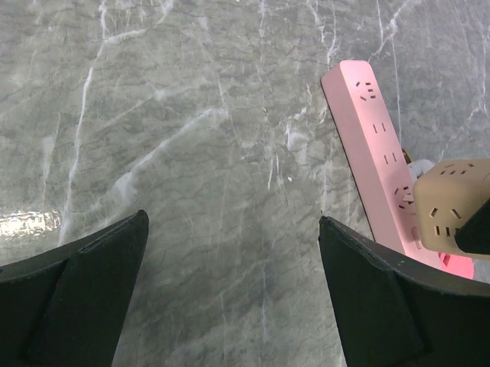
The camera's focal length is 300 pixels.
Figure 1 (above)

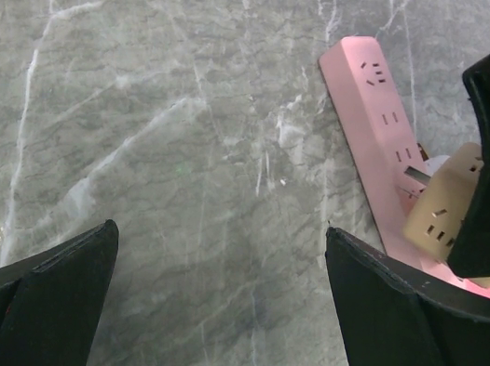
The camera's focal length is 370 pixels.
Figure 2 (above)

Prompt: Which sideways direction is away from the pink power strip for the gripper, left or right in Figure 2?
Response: left

